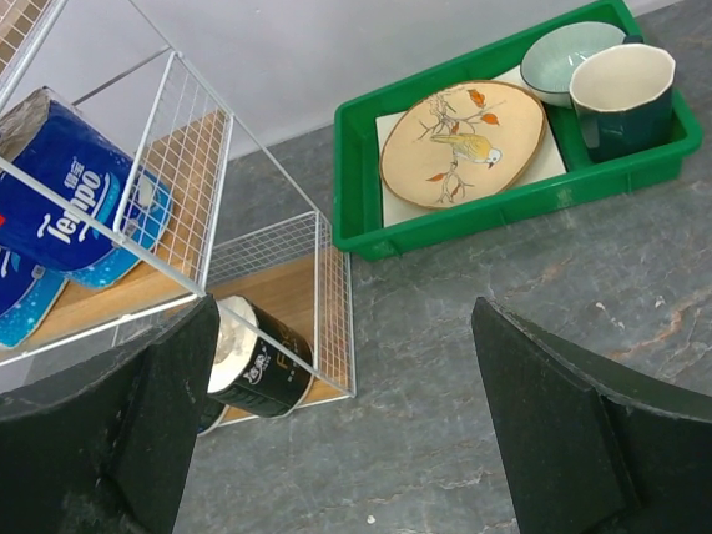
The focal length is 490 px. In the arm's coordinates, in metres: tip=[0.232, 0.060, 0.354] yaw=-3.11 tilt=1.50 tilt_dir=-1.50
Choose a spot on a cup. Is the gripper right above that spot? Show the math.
Cup: at (620, 89)
Spot straight below the gripper: (542, 483)
Offset right in the picture: about 0.154 m
Offset up in the picture: about 0.296 m
Picture right, in the arm's axes = (cos(yaw), sin(yaw)) = (cos(-3.11), sin(-3.11)) = (-1.000, -0.032)
Picture up, in the arm's axes = (-sin(yaw), cos(yaw)) = (0.032, -1.000)
Move = offset right * picture right + offset up * picture up = 0.154 * (-1.000, -0.032) + 0.296 * (0.032, -1.000) = (-0.145, -0.301) m
Goal = tip + move = (0.232, 0.060) + (-0.145, -0.301) = (0.087, -0.241) m
Length of the move = sqrt((-0.145)^2 + (-0.301)^2) = 0.334 m
Lined up (within 0.02 m)? 0.334 >= 0.02, so no
